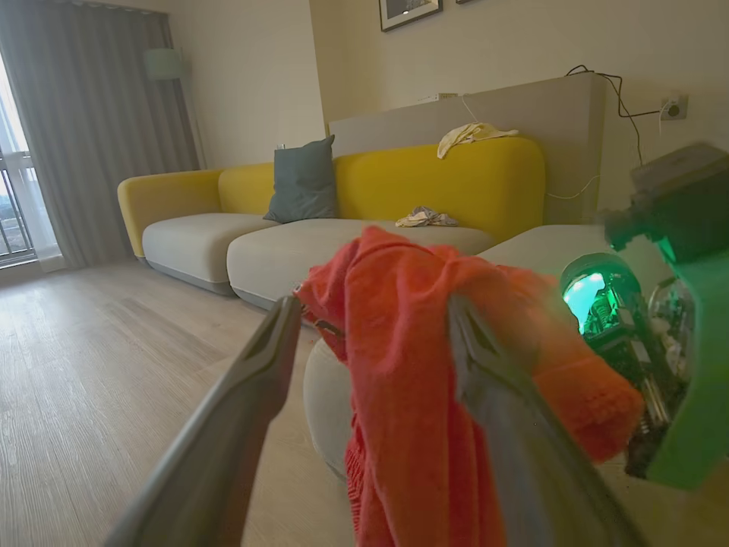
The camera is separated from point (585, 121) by 4.2 feet.
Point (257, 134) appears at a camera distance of 9.3 feet.
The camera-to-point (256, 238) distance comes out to 5.3 feet.
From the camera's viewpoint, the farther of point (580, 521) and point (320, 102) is point (320, 102).
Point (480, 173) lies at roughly 4.5 feet from the camera.
